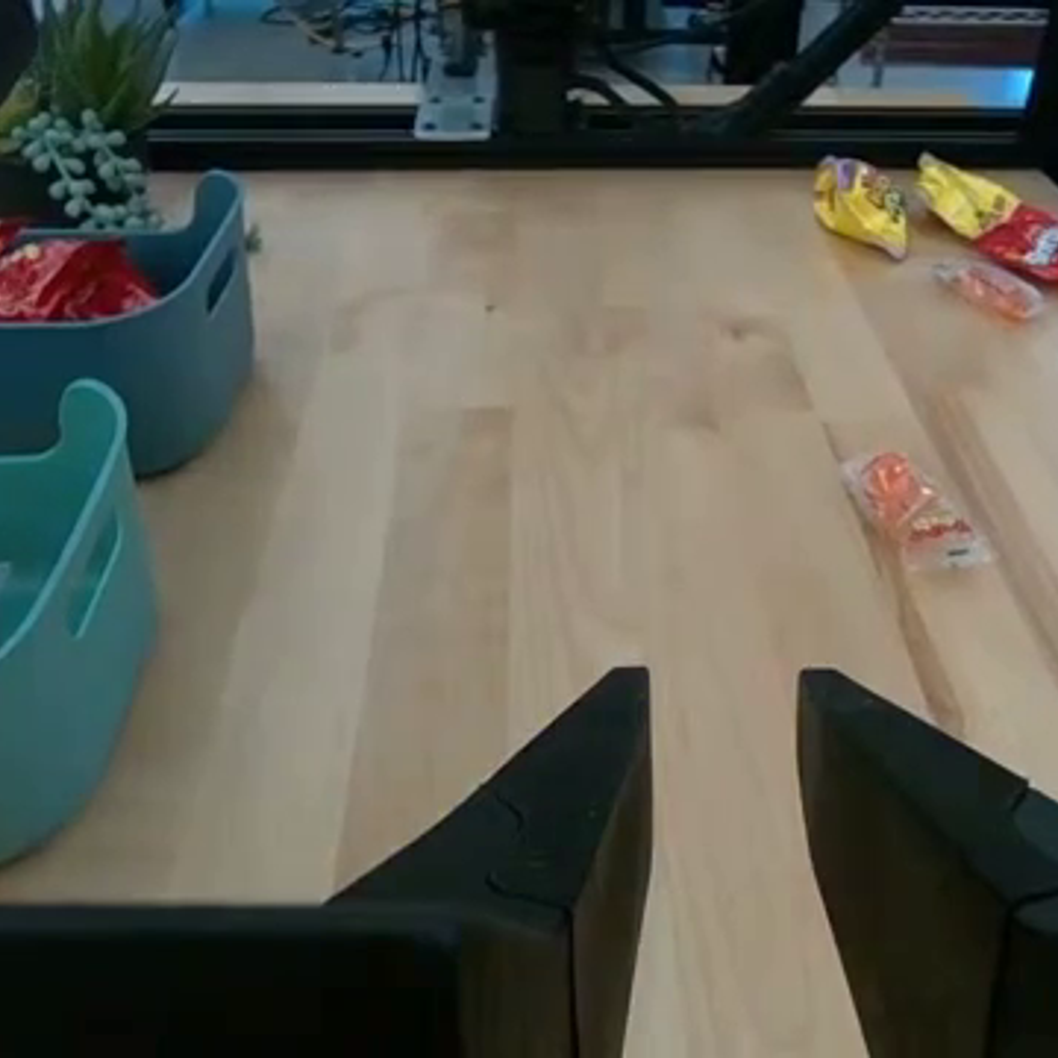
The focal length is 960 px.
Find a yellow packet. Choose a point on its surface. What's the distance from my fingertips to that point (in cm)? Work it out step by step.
Where the fingertips would meet: at (745, 706), depth ≈ 11.0 cm
Yellow packet: at (856, 195), depth ≈ 57.9 cm
Forward = object depth − fingertip depth = 57.9 − 11.0 = 46.9 cm
Right of the fingertips ≈ 11.1 cm
Down from the fingertips ≈ -22.9 cm
Straight-line distance = √(forward² + right² + down²) = √(46.9² + 11.1² + (-22.9)²) = 53.4 cm
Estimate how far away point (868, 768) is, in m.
0.084
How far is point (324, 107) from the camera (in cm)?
67.1
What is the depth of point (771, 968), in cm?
25.1
